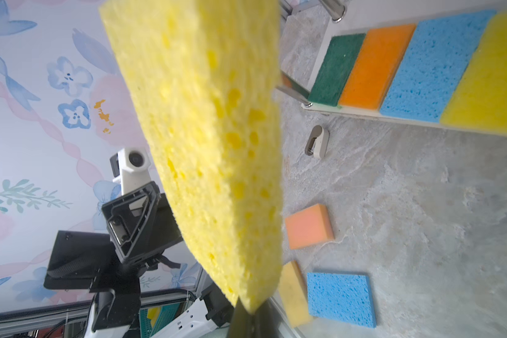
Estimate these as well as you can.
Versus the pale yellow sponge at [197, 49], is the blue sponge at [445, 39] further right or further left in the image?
Right.

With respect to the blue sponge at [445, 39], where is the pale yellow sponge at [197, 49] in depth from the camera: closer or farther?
Closer.

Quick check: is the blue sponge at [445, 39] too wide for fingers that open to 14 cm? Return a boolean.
False

